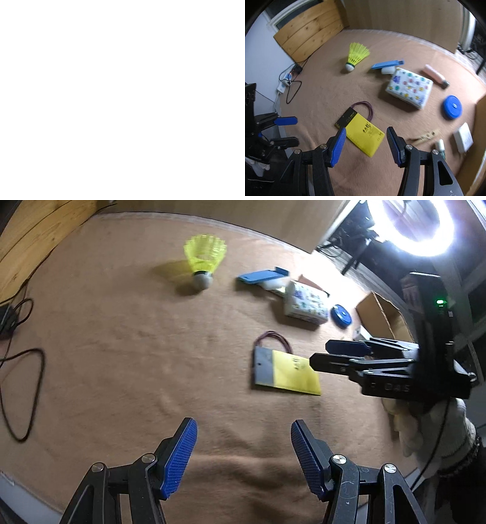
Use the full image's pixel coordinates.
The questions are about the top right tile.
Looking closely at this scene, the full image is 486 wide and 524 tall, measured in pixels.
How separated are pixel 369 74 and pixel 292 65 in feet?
1.439

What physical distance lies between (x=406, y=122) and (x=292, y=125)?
324mm

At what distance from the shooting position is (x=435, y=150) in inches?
2.40

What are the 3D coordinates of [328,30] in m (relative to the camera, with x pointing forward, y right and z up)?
(0.385, -0.224, 0.446)

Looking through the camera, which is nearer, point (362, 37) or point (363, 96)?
point (363, 96)

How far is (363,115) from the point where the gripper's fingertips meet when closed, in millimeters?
54

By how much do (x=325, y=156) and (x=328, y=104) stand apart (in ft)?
0.563

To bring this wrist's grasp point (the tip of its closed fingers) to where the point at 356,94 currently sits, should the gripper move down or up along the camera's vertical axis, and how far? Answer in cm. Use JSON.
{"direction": "up", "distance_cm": 5.9}

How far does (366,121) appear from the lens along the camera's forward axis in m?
0.172

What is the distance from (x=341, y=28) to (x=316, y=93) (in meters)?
0.497

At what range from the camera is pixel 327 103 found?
0.220m

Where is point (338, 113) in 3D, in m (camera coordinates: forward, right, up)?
(0.199, -0.060, -0.019)

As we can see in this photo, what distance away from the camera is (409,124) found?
0.150 metres

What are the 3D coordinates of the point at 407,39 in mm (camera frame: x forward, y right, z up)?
(247, 150, 234)

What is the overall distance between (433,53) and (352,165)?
0.358 metres

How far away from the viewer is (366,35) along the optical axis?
0.321 metres

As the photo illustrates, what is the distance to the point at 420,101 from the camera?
0.134 m

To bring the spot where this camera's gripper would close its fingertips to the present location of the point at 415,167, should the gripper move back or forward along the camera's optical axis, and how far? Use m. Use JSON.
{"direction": "back", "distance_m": 0.081}

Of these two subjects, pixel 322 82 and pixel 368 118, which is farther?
pixel 322 82

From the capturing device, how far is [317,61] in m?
0.340

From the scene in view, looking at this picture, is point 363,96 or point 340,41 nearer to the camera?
point 363,96

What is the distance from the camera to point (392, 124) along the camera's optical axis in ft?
0.519

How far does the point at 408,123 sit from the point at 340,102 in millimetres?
150

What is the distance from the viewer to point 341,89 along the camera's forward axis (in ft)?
0.737

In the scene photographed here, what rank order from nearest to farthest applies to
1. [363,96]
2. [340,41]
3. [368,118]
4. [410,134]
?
1. [410,134]
2. [368,118]
3. [363,96]
4. [340,41]

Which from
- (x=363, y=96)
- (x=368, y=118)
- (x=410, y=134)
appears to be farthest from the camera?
(x=363, y=96)

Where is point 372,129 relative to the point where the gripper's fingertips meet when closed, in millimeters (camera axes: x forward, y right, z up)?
(34, 11, -7)
